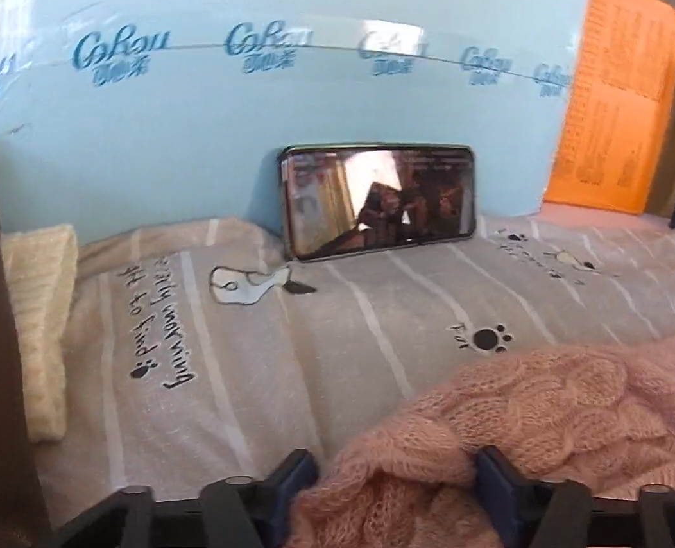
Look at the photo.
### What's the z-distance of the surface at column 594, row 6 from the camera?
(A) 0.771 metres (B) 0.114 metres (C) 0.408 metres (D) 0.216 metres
C

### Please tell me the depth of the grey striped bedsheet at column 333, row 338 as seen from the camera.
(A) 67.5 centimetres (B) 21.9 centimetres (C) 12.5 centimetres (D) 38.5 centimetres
B

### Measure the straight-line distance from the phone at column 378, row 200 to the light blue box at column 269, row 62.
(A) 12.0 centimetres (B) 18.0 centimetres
A

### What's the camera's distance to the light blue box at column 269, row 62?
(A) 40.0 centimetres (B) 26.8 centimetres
B

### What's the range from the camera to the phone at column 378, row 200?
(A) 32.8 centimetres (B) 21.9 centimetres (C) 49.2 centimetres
A

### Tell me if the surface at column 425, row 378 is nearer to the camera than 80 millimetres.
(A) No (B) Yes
A

